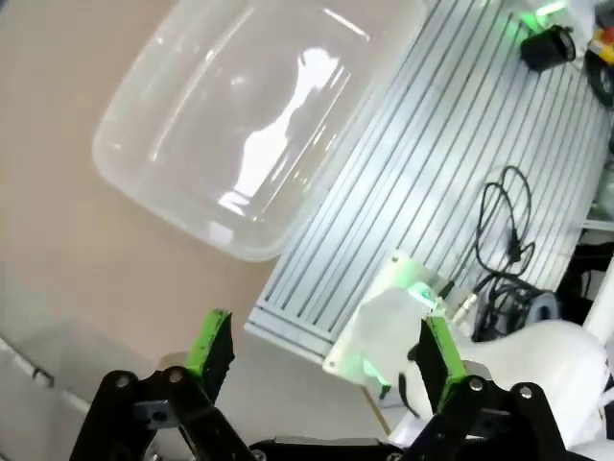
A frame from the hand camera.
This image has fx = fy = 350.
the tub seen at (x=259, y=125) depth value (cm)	38.5
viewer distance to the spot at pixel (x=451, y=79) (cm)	55.7
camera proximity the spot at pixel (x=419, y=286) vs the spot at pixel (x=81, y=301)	spot at pixel (x=81, y=301)
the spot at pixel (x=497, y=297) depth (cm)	58.8
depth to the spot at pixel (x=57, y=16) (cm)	32.9
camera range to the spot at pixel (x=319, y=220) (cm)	55.7
